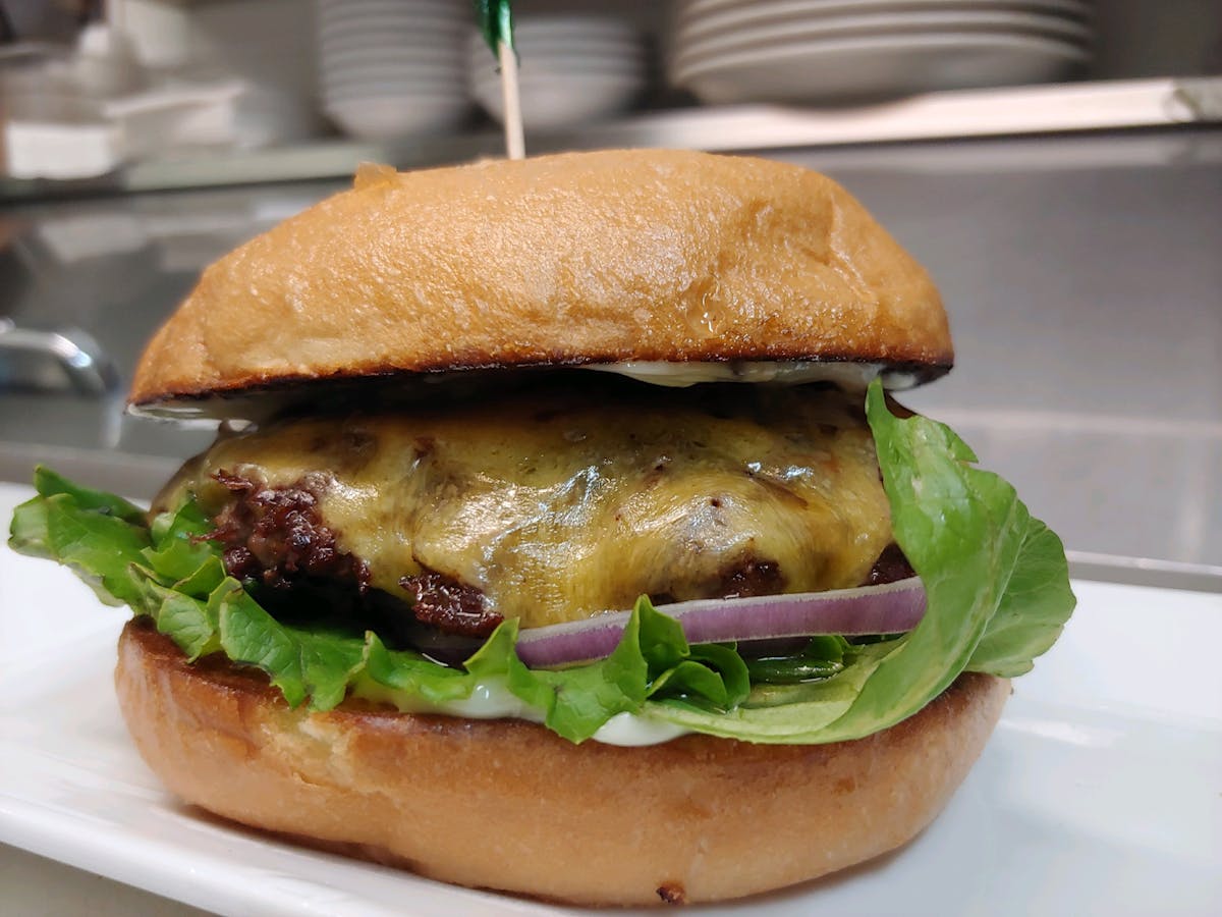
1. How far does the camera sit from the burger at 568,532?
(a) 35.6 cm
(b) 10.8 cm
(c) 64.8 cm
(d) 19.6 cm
d
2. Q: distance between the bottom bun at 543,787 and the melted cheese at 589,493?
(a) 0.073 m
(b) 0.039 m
b
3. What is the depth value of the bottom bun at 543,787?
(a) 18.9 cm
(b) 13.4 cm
a
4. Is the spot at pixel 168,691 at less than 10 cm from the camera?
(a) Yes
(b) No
b
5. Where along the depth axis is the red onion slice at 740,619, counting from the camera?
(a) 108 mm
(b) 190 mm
b
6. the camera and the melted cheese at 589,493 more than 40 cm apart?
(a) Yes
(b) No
b
